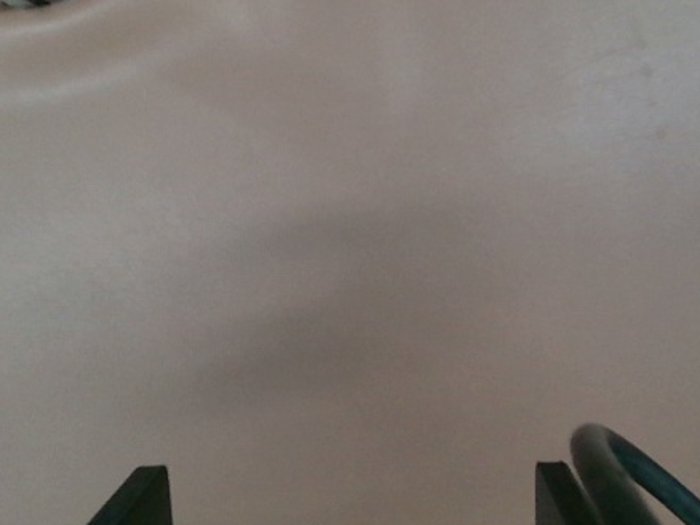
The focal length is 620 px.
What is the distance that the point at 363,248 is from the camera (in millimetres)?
499

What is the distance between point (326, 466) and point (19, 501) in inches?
11.73

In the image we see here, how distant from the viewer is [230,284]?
527 millimetres

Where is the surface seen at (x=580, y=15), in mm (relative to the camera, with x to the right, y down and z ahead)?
(170, -183, 438)

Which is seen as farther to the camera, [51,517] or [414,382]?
[51,517]

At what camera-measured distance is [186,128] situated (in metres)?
0.513

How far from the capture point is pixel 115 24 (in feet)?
1.672

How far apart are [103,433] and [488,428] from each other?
34.1 centimetres

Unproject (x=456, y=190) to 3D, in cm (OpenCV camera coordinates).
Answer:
(8.3, -5.6, 47.7)

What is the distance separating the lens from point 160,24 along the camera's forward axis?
50.3 centimetres

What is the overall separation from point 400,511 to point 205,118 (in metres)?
0.365

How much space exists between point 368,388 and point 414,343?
0.055m

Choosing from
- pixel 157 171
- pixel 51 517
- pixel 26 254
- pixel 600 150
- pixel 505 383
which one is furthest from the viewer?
pixel 51 517

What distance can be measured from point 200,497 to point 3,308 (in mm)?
243

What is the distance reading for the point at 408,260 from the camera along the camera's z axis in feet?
1.619

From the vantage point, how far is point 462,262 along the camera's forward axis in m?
0.484

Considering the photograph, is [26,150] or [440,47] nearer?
[440,47]

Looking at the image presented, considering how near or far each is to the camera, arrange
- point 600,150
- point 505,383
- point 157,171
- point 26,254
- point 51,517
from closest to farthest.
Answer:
point 600,150
point 505,383
point 157,171
point 26,254
point 51,517

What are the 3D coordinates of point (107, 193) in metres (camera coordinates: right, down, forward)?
(-0.204, -0.058, 0.537)

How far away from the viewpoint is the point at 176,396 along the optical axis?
55.3 centimetres

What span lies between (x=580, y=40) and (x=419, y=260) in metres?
0.206

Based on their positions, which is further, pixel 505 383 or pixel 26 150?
pixel 26 150

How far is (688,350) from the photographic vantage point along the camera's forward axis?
45.8cm
